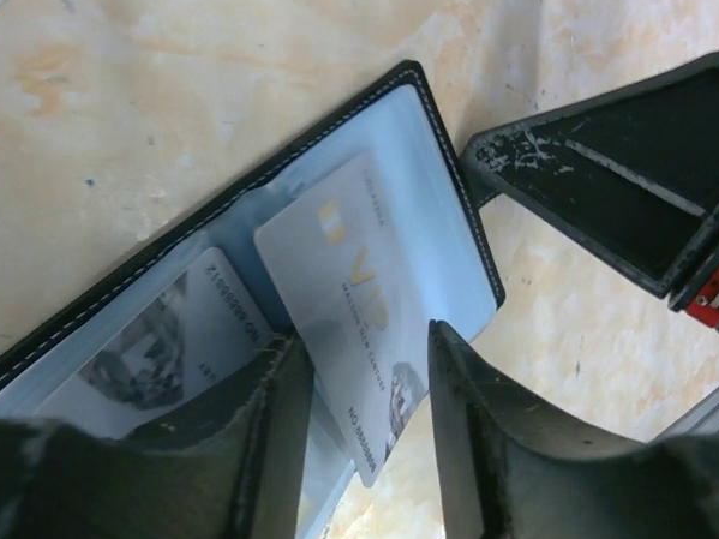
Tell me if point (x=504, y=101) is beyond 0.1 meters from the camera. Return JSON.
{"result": true}

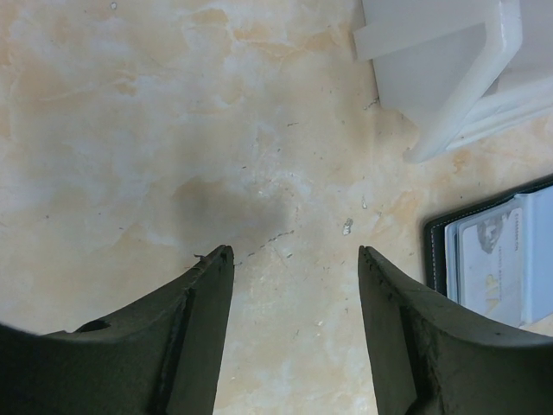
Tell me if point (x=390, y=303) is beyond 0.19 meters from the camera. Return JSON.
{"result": false}

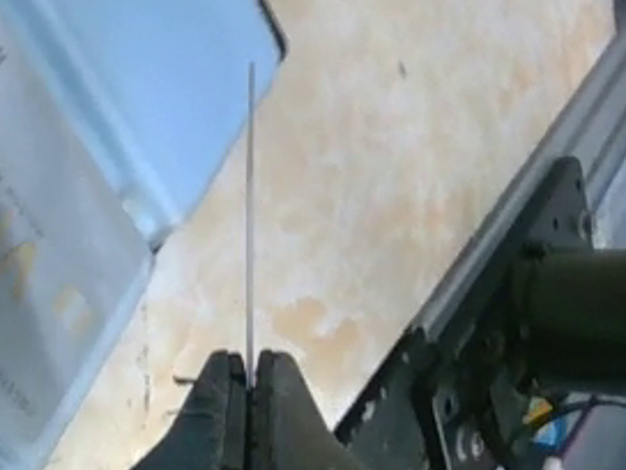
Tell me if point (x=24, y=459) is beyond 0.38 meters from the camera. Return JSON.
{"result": false}

